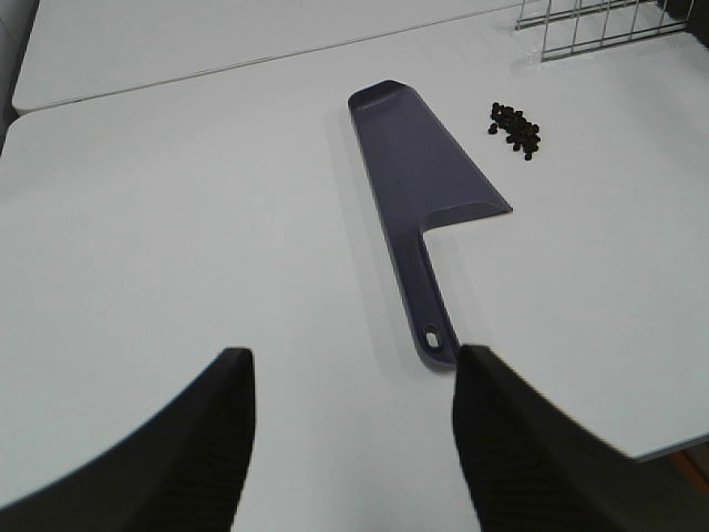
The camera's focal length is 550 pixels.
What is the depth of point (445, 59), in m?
0.668
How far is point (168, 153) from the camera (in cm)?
59.8
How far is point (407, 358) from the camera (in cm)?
40.8
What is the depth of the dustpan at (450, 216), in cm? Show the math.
Physical size ≈ 11.6 cm
Opposite edges: (384, 235), (505, 201)
Apparent size = √((505 - 384)² + (235 - 201)²) = 126 px
Depth = focal length × physical size / apparent size = 550 × 11.6 / 126 = 50.6 cm
